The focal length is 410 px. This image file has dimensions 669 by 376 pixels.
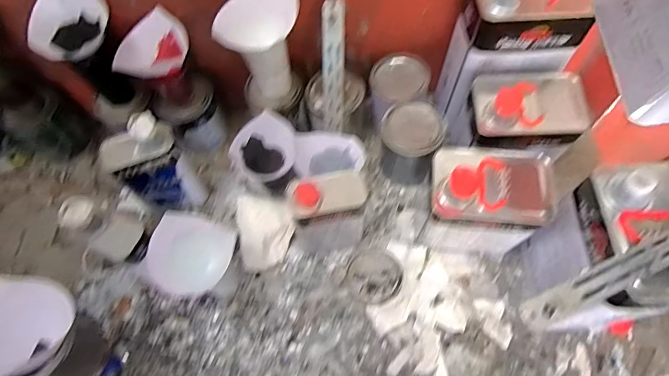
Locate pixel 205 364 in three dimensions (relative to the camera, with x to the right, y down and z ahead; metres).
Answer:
(-0.206, 0.282, 0.659)

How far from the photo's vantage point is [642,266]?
0.453 meters

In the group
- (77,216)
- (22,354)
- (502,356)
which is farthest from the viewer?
(502,356)

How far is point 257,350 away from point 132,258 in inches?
9.58

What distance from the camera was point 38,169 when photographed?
2.710 ft

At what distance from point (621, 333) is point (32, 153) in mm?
1103

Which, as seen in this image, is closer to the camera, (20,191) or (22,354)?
(22,354)

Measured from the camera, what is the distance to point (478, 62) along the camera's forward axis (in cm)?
66.1

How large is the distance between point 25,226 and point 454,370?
0.807 m

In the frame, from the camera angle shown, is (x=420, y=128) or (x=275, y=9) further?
(x=420, y=128)

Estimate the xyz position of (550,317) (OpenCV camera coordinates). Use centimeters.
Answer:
(22.9, 13.8, 43.8)

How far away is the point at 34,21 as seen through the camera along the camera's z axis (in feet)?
2.005

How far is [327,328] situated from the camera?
677mm

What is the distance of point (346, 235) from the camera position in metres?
0.738

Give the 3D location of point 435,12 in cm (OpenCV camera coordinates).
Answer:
(17.1, -29.6, 69.8)

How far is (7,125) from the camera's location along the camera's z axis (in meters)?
0.733

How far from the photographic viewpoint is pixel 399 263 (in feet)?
2.308

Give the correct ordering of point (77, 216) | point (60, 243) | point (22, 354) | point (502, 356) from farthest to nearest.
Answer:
point (60, 243), point (502, 356), point (77, 216), point (22, 354)

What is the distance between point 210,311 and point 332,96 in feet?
1.372

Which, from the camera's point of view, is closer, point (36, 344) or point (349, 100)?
point (36, 344)

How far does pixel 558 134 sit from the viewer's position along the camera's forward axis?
0.624 metres

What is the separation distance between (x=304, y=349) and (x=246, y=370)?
0.318 ft

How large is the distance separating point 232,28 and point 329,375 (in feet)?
1.797
